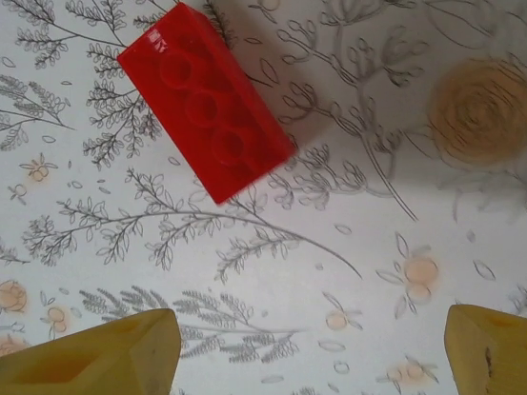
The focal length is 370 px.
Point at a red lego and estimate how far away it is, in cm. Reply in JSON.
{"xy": [181, 66], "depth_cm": 12.7}
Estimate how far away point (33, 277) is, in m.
0.182
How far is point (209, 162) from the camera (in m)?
0.131
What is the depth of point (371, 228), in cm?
15.0
